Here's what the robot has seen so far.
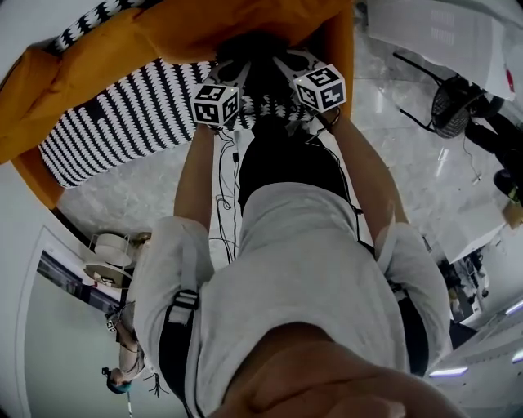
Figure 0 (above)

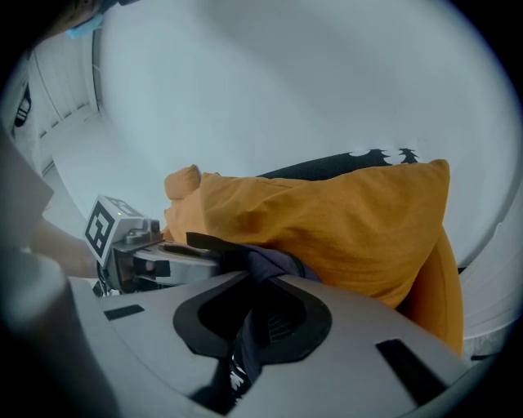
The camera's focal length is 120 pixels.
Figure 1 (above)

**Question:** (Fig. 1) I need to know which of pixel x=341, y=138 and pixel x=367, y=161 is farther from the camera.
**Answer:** Pixel x=341, y=138

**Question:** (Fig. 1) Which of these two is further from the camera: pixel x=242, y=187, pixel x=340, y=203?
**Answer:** Pixel x=242, y=187

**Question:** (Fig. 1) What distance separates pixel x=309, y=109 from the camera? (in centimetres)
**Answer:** 22.1 centimeters

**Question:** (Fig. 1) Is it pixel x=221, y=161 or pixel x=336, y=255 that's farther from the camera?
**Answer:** Pixel x=221, y=161

